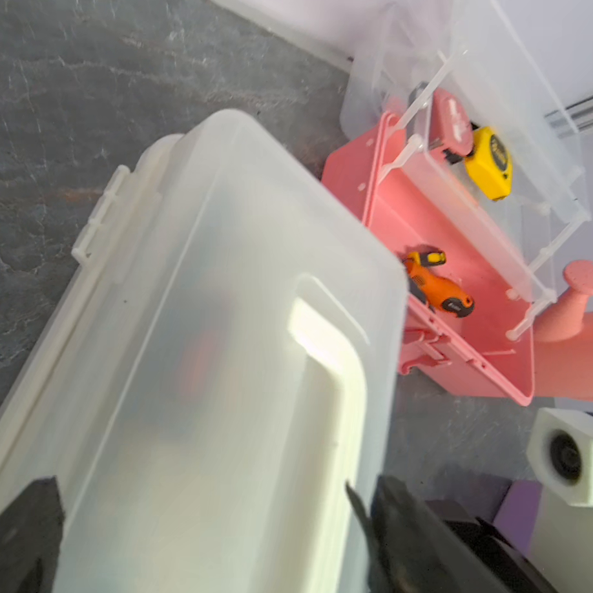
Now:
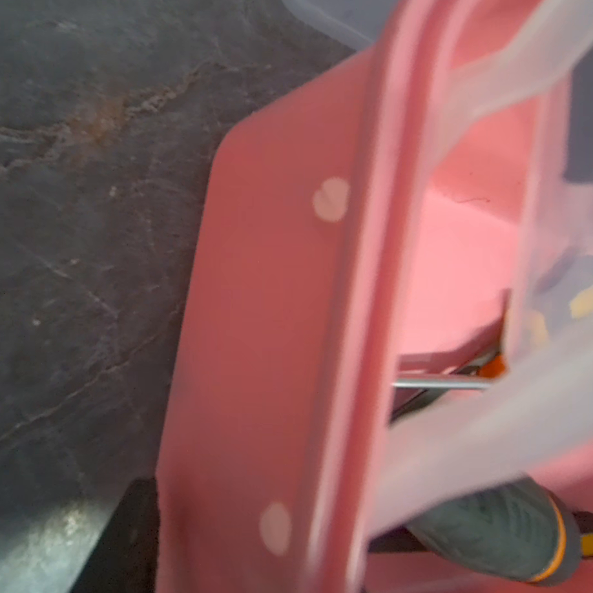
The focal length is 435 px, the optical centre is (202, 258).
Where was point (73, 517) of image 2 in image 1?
out of view
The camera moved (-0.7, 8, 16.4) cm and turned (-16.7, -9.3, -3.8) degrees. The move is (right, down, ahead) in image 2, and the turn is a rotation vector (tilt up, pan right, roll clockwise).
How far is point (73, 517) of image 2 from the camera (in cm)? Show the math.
Same point in image 1: out of view, so can't triangulate
Depth ≈ 10.8 cm
